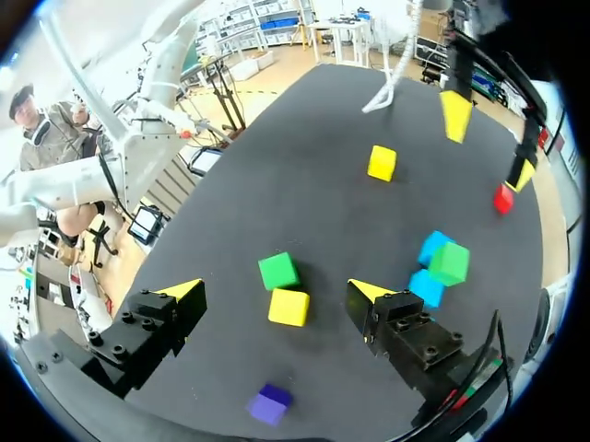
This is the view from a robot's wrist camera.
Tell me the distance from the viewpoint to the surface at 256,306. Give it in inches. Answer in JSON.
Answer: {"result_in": 7.6}
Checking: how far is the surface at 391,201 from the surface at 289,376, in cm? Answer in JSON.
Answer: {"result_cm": 23.3}
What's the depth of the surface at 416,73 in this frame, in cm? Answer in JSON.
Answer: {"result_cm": 176.4}
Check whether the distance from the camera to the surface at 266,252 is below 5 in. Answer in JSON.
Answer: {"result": false}
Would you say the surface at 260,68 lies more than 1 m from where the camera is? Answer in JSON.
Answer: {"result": true}
